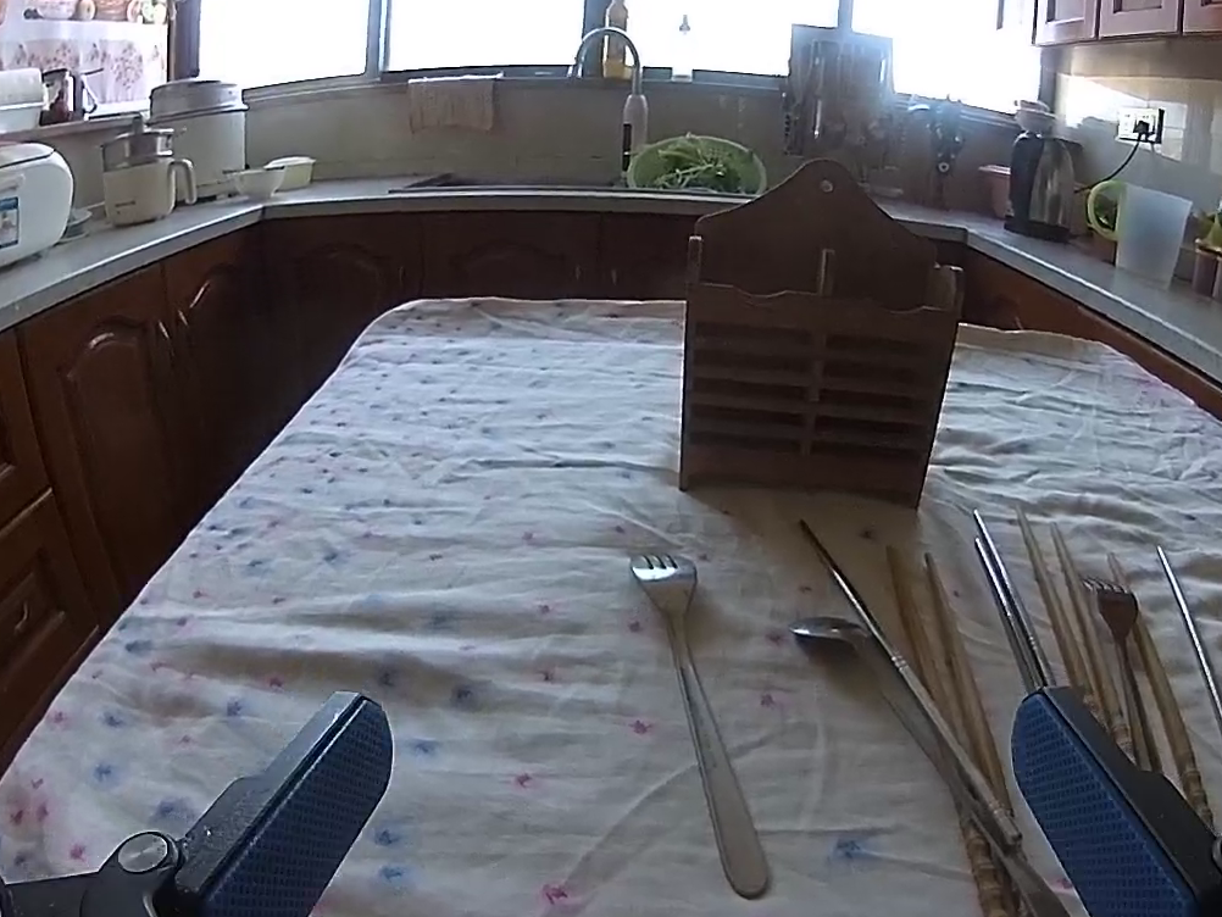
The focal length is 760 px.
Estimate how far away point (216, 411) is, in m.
1.196
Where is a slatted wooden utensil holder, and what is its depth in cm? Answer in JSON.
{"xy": [825, 312], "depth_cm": 37.5}
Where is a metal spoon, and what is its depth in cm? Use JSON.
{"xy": [838, 637], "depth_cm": 30.8}
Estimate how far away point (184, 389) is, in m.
1.079
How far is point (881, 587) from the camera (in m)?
0.345
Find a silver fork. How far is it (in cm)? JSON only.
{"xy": [668, 577], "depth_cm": 31.9}
